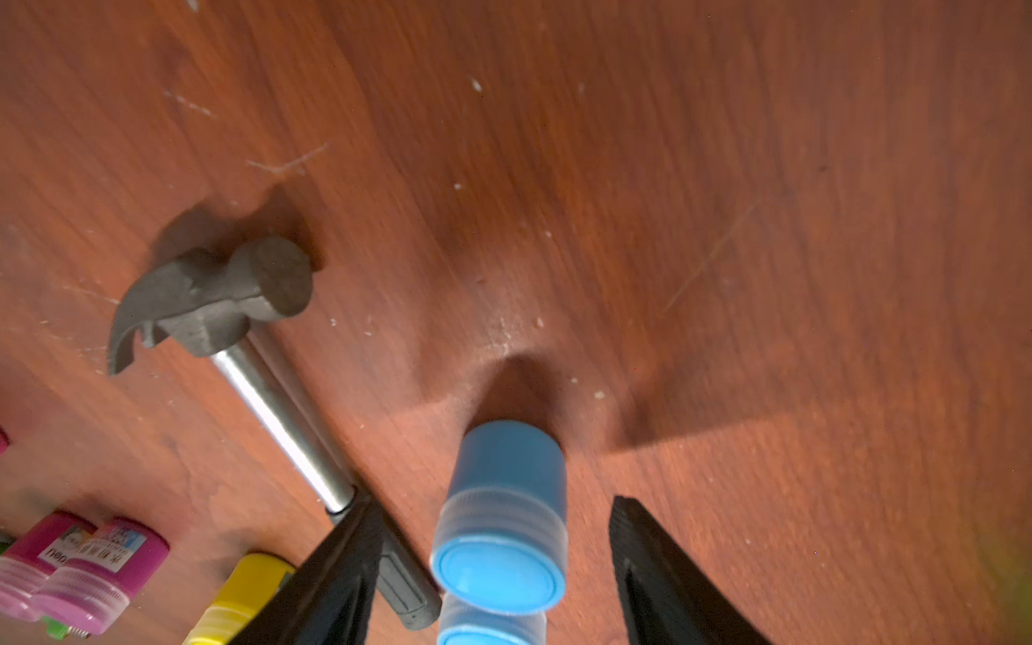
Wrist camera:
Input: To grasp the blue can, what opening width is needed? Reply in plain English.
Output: Just about 0.030m.
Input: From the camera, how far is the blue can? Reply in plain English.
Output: Depth: 0.082m.
